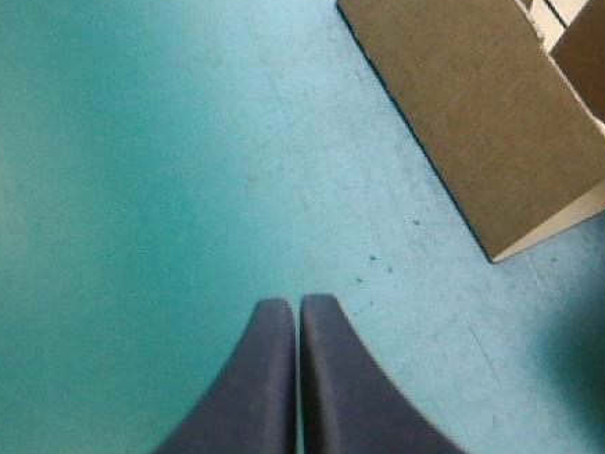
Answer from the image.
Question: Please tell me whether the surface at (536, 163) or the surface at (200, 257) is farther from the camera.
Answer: The surface at (200, 257).

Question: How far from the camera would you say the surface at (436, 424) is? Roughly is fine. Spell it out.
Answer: Thirty-four centimetres.

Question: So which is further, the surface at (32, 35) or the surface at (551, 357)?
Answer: The surface at (32, 35).

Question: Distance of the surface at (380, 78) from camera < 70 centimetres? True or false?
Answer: True.

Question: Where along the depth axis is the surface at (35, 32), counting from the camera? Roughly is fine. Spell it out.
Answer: Forty-two centimetres.

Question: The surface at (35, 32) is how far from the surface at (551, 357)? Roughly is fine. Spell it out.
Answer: Thirty-five centimetres.

